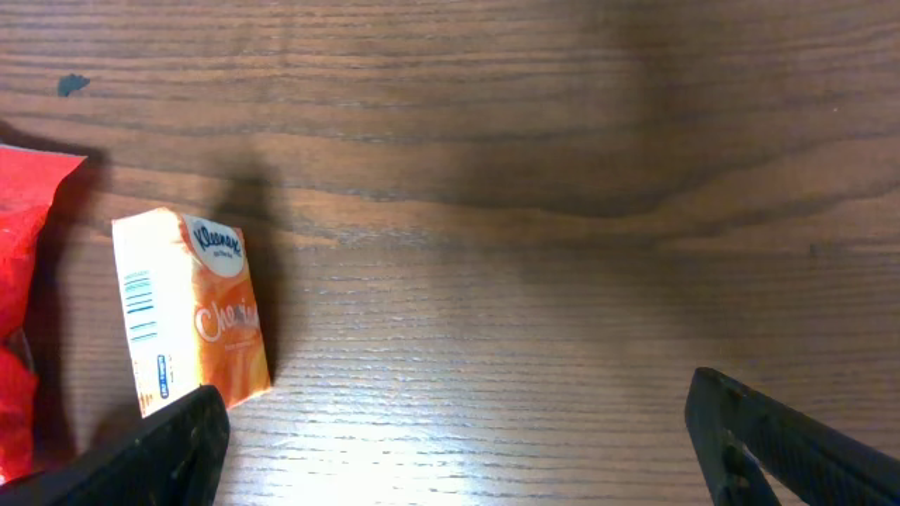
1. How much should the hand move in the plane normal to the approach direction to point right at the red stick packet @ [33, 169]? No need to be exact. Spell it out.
Left: eighteen centimetres, up: two centimetres
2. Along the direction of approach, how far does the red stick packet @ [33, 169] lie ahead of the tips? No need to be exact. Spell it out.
Twelve centimetres
